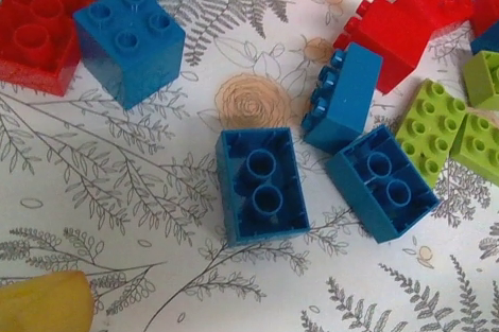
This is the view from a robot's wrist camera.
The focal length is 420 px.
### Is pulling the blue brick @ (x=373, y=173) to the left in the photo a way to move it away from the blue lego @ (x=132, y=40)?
No

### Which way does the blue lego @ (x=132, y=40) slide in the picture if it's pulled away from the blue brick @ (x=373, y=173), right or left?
Left

